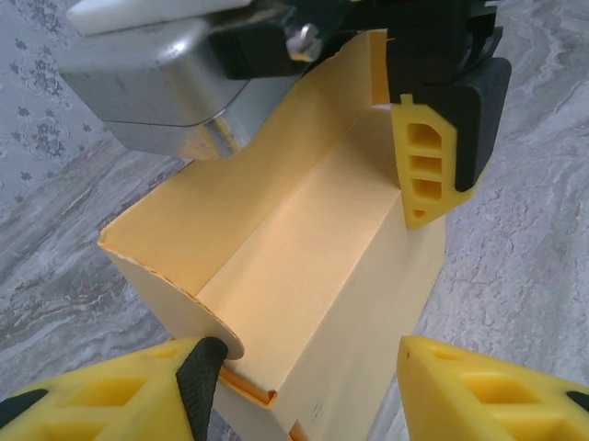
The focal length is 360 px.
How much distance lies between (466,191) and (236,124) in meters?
0.085

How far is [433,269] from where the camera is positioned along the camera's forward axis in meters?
0.211

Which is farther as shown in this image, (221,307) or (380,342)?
(380,342)

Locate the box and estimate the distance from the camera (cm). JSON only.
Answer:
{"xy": [313, 257], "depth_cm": 11.6}

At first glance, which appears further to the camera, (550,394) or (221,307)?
(221,307)

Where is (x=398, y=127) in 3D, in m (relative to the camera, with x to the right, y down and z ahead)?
(0.031, -0.030, 0.113)

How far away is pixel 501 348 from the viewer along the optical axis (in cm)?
18.5

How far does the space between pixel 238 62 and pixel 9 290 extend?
15.82 inches

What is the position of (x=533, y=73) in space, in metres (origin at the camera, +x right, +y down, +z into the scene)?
(0.228, -0.143, 0.347)

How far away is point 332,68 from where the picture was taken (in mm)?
144

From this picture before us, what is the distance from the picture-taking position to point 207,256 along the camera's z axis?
0.112 metres

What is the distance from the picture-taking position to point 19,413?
2.25 inches

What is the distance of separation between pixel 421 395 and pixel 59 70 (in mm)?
102

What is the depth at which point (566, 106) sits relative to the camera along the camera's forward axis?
300 mm

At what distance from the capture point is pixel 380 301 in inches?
5.51

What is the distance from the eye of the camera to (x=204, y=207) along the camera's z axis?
10.7 centimetres

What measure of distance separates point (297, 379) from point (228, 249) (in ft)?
0.151

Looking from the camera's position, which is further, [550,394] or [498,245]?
[498,245]
